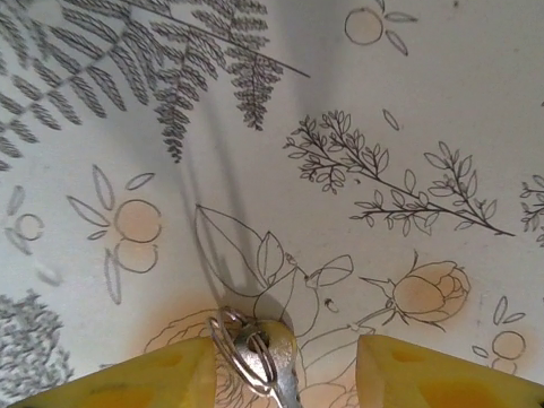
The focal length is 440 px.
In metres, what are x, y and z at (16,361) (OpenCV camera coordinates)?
(-0.061, 0.038, 0.107)

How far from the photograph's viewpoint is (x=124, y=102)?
96 millimetres

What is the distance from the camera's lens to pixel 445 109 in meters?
0.100

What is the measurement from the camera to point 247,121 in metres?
0.099

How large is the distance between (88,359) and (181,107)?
65mm

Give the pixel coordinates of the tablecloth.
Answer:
[459, 89]

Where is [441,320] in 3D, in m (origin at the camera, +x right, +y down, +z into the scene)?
(0.043, 0.029, 0.110)

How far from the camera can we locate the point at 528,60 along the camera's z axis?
0.099 m

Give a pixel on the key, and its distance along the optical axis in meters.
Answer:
(261, 354), 0.109 meters

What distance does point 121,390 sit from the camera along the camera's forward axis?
2.85 inches

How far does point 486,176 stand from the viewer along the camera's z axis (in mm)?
104

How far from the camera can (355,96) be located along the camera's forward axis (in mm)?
99

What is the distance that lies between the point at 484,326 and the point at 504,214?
0.029 metres

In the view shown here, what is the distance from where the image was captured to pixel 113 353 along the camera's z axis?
108 mm

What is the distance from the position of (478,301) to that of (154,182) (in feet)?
0.276

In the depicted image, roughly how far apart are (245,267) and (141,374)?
0.119 feet
